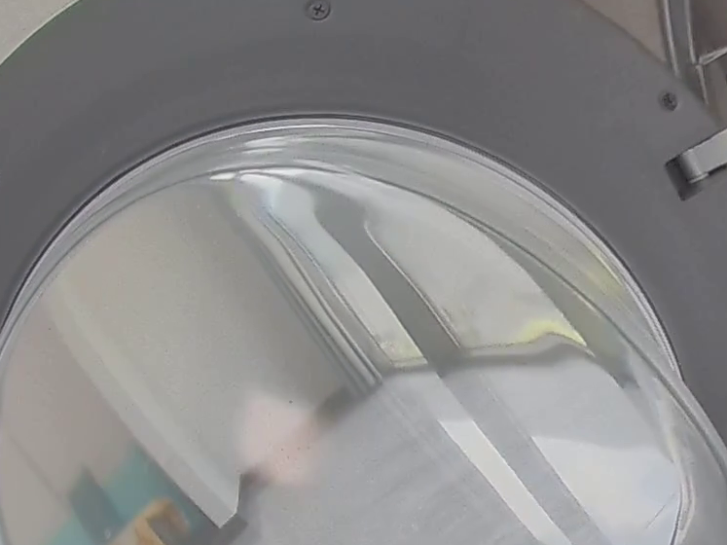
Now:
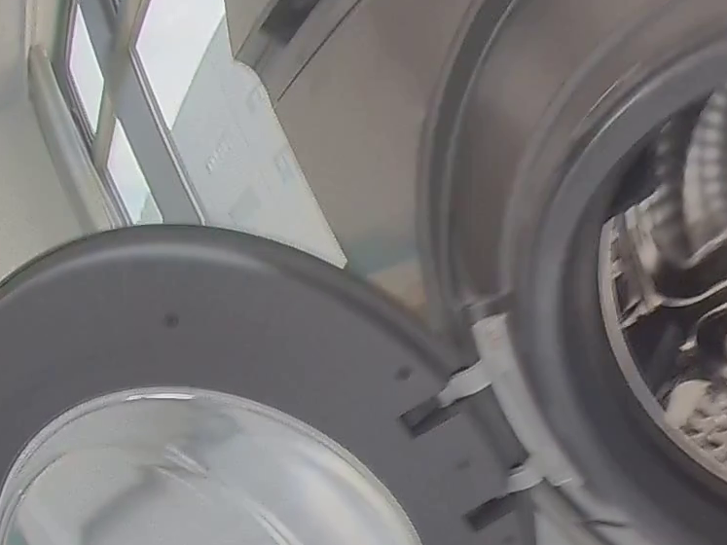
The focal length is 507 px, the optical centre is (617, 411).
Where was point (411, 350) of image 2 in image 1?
[664, 89]
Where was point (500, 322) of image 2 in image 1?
out of view
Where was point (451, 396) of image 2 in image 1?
[716, 158]
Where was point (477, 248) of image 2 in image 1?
out of view
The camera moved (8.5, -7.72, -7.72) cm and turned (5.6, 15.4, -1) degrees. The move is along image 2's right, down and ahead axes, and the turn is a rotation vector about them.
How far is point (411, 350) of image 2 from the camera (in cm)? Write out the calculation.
Same point in image 1: (664, 89)
Lens distortion: too large to triangulate
Depth by eye ≈ 26.9 cm
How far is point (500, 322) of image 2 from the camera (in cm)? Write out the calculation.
Same point in image 1: out of view, so can't triangulate
Depth by eye ≈ 29.1 cm
